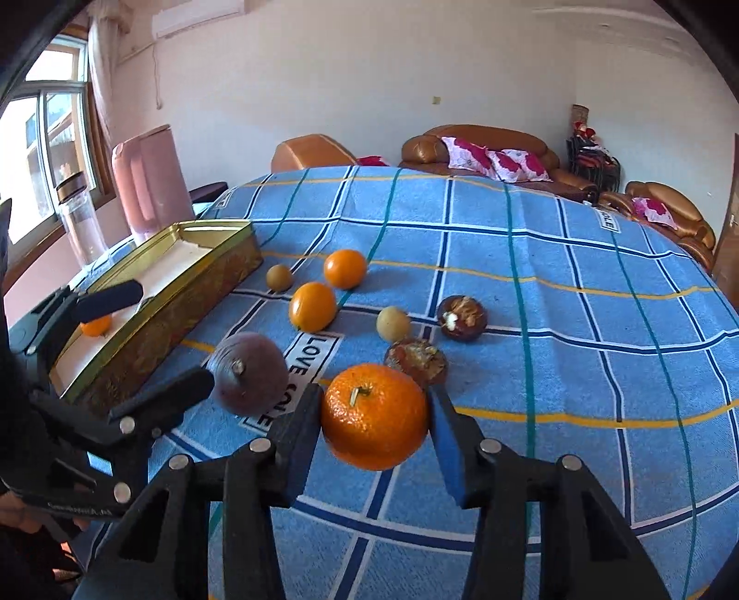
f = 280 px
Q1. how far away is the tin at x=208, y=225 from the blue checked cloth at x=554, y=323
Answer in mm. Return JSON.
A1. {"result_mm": 421}

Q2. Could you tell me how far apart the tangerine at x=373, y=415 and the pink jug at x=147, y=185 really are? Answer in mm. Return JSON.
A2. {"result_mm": 500}

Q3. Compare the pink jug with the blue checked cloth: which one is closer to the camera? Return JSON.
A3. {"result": "blue checked cloth"}

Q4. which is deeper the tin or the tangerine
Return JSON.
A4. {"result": "tin"}

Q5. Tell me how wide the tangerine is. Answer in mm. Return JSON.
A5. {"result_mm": 41}

